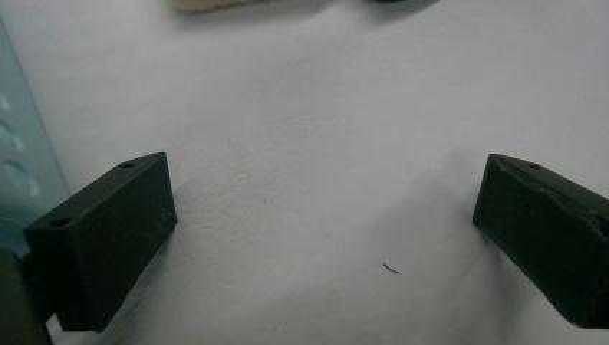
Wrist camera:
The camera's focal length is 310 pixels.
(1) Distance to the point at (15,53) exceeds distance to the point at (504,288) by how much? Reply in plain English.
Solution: Around 3.0 cm, I think.
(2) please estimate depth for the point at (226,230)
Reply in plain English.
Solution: It's about 9.5 cm away.
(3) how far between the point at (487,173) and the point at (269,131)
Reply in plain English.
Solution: Straight line: 6.8 cm.
